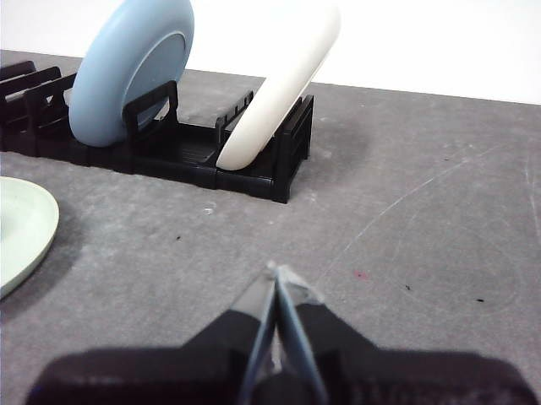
What distance separates pixel (472,326) from the camera? Reply in plain English. Answer: I'd estimate 26.6 centimetres.
Say whether pixel (67,332) is located less than 10 centimetres from the camera that shot this. Answer: nope
Relative to the camera, is pixel (475,297) nearer than pixel (63,154)? Answer: yep
What distance is pixel (288,353) from the camera at? Reply in plain English. Answer: Estimated at 10.1 centimetres.
